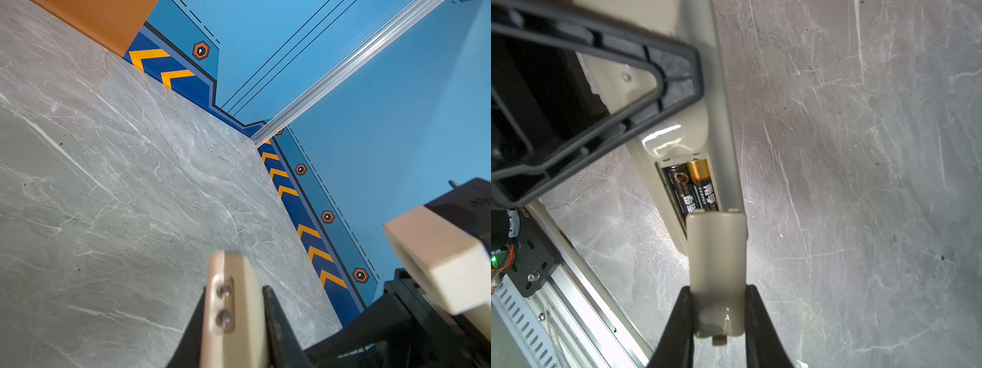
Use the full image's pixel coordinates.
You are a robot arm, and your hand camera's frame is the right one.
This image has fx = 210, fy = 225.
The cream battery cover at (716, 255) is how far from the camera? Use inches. 3.3 inches
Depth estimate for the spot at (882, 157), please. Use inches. 9.0 inches
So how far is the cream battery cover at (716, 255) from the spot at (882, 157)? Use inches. 8.9 inches
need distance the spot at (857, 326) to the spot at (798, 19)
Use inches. 12.8 inches
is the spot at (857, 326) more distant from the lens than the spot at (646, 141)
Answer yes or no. Yes
